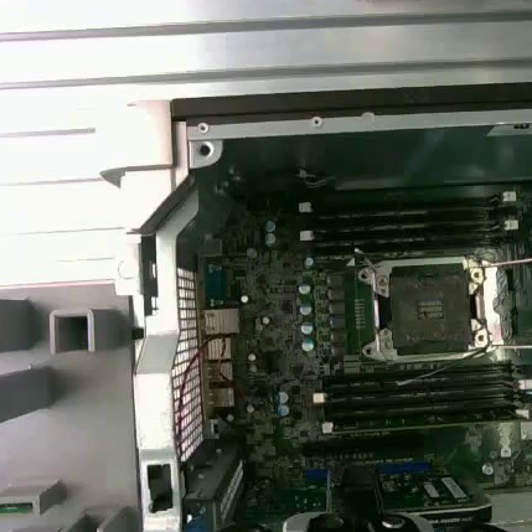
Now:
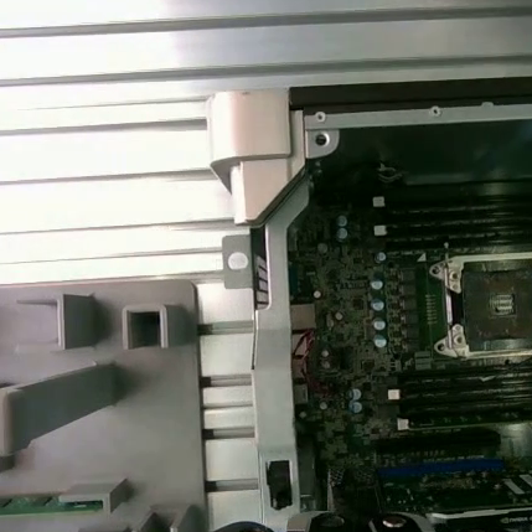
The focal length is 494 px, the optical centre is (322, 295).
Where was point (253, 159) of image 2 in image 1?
[137, 169]
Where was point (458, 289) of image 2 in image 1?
[386, 293]
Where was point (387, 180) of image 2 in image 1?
[313, 186]
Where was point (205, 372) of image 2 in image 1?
hidden
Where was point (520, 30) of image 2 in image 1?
[454, 36]
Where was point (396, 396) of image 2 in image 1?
[321, 399]
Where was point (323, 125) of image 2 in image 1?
[205, 136]
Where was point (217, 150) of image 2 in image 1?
[106, 160]
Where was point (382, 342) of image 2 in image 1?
[309, 346]
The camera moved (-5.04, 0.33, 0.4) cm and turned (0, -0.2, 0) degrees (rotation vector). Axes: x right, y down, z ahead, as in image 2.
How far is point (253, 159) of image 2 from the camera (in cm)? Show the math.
In image 1: (137, 169)
Lens distortion: small
Without the rotation = (137, 169) rotated by (0, 0.2, 0) degrees = (139, 169)
Parallax in x = 139 − 253 = -114 px
Pixels from centre = 139 − 322 = -183 px
Depth = (focal length × move right − pixels from centre × move ahead) ÷ parallax = (494 × (-5.04) − (-183) × 0.4) ÷ (-114) = (-2489.76 − (-73.2)) ÷ (-114) = -2416.56 ÷ (-114) = 21.2 cm
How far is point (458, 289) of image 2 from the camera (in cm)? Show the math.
In image 1: (386, 293)
Lens distortion: small
Without the rotation = (386, 293) rotated by (0, 0.2, 0) degrees = (388, 293)
Parallax in x = 388 − 458 = -70 px
Pixels from centre = 388 − 322 = 66 px
Depth = (focal length × move right − pixels from centre × move ahead) ÷ parallax = (494 × (-5.04) − 66 × 0.4) ÷ (-70) = (-2489.76 − 26.4) ÷ (-70) = -2516.16 ÷ (-70) = 35.9 cm
